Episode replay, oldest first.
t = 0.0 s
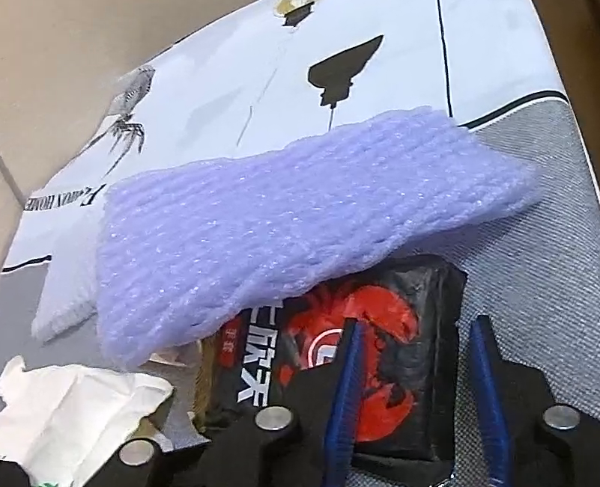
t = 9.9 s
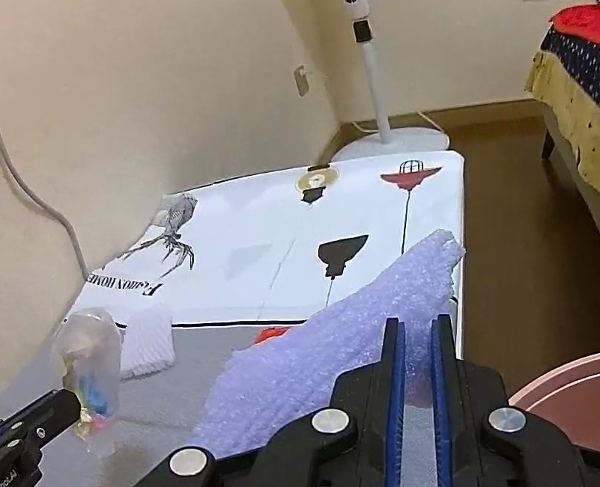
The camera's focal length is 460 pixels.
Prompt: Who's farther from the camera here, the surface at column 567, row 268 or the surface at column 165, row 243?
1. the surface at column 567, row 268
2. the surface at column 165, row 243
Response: 1

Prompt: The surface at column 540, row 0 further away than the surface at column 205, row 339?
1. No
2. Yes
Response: 2

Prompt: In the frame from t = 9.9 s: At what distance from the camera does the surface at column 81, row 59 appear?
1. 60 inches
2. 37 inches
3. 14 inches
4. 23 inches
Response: 4

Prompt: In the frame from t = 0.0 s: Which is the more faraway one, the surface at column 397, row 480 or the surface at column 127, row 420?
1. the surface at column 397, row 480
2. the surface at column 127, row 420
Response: 2

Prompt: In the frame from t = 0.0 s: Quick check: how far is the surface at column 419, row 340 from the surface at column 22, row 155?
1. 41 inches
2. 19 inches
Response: 2

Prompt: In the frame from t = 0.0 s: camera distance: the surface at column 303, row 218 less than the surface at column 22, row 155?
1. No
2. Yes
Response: 2

